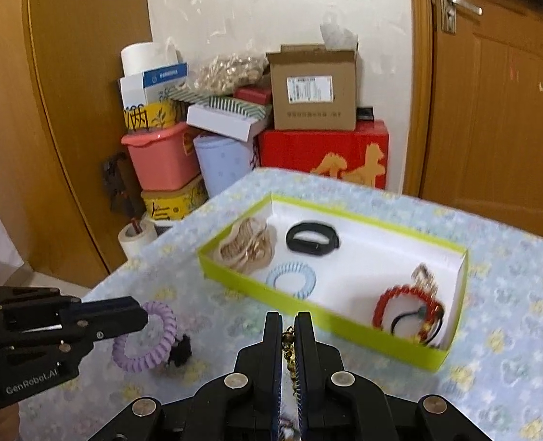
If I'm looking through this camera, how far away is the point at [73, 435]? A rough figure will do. Looks like 7 in.
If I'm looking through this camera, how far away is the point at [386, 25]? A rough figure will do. Looks like 29 in.
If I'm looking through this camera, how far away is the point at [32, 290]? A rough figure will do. Looks like 6 in.
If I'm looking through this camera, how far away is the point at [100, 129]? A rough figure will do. Looks like 32 in.
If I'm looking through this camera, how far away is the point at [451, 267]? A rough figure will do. Looks like 12 in.
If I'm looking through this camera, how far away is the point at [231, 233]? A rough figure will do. Looks like 14 in.
